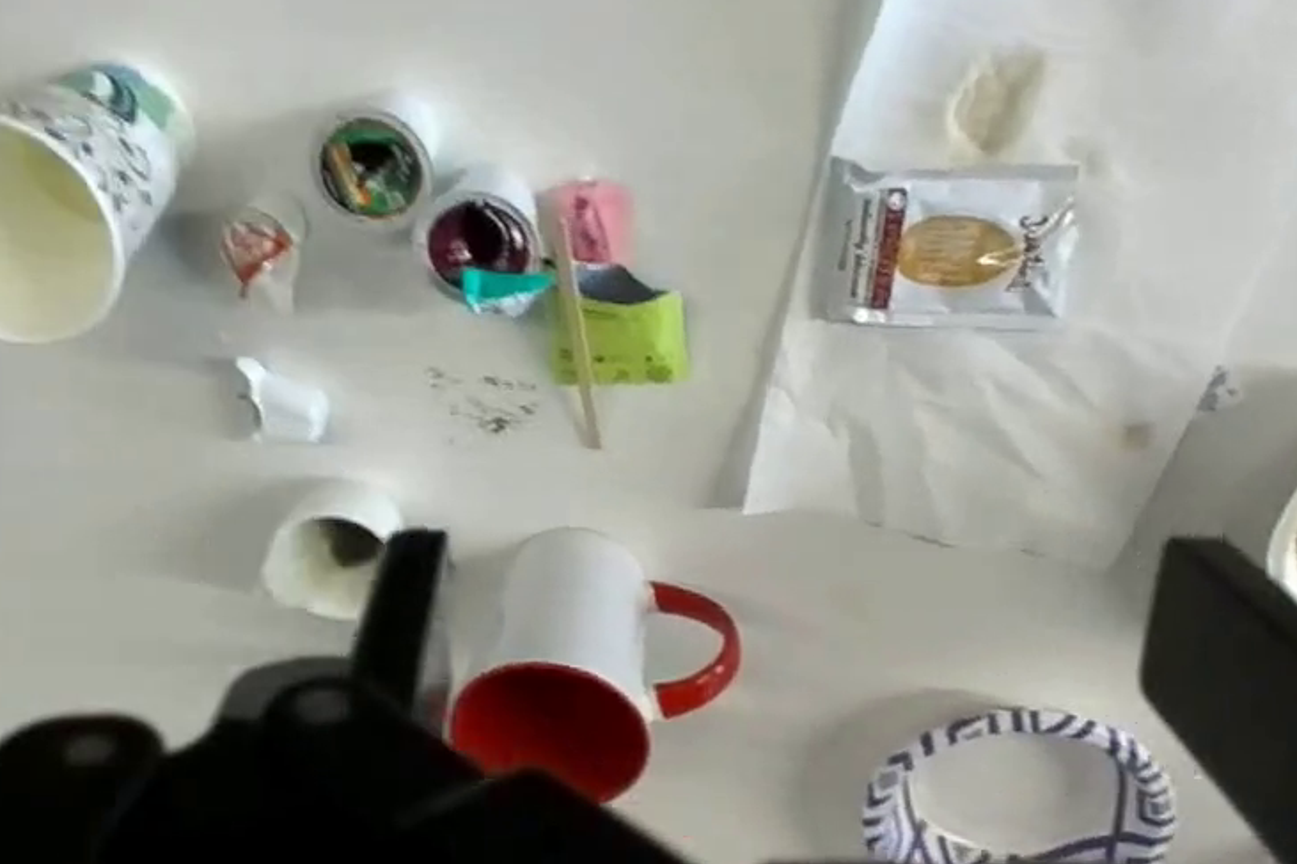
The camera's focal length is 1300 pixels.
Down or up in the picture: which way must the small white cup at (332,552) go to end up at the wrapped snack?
Up.

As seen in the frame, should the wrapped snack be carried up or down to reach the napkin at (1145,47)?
Up.

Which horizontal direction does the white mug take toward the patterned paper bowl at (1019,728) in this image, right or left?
Right.

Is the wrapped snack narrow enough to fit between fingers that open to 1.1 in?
No.

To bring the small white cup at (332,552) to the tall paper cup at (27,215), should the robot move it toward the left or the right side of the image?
Left.

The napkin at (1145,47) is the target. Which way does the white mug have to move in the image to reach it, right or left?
Right.

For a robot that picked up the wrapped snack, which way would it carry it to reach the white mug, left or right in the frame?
Left.

